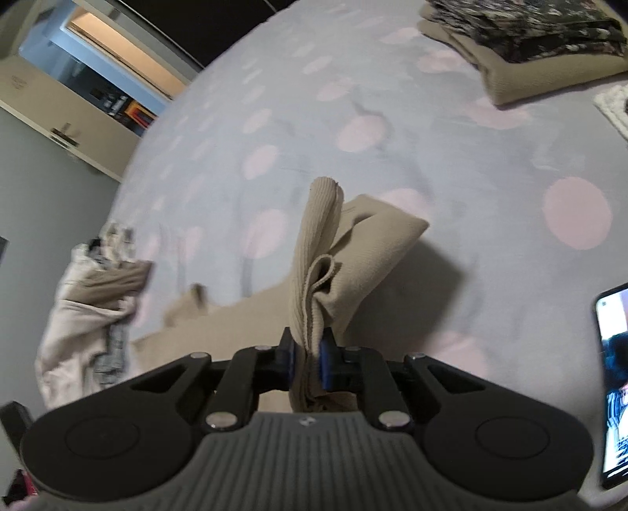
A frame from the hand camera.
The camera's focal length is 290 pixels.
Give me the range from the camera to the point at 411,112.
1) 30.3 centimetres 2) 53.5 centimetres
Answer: 1
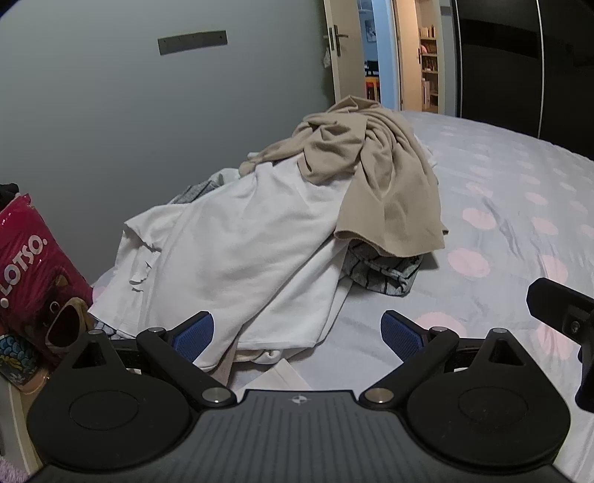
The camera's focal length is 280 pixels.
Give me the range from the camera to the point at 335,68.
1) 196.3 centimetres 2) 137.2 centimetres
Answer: 1
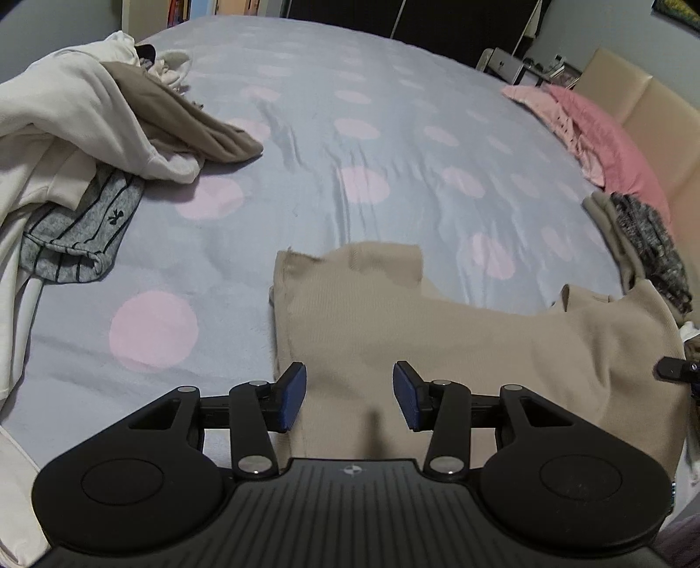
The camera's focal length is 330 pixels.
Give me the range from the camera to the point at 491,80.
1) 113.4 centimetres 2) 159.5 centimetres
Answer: 1
